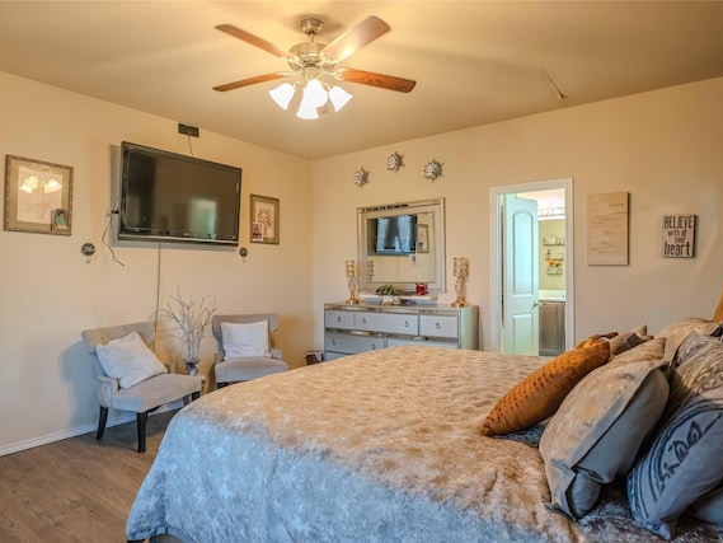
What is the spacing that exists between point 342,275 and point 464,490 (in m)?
4.32

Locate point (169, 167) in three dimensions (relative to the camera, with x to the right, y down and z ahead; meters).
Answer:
(-1.66, -0.90, 3.84)

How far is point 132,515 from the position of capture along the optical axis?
1730 millimetres

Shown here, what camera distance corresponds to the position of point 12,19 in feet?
8.05

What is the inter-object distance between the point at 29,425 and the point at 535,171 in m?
4.60

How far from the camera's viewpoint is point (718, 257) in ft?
11.2

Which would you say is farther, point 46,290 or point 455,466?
point 46,290

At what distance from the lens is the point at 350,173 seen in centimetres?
535

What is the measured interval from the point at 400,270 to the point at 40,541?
373cm

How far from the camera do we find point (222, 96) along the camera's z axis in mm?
3534

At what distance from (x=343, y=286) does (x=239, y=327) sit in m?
1.53

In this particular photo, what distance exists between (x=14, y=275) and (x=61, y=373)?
810 mm

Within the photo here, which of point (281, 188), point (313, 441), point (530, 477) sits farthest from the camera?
point (281, 188)

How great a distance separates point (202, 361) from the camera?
4384 millimetres

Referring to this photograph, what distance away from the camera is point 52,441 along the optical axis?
10.8ft

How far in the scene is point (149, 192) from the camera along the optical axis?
371cm

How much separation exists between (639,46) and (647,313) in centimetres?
198

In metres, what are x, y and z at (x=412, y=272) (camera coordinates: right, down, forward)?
(0.54, 0.01, 4.89)

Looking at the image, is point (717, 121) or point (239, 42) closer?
point (239, 42)

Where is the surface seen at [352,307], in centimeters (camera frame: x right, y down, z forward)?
(-10, 37, 471)

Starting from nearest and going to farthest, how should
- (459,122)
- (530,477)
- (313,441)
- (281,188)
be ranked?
(530,477)
(313,441)
(459,122)
(281,188)

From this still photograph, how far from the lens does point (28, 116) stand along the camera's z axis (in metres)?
3.24

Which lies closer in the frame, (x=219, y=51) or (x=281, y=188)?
(x=219, y=51)
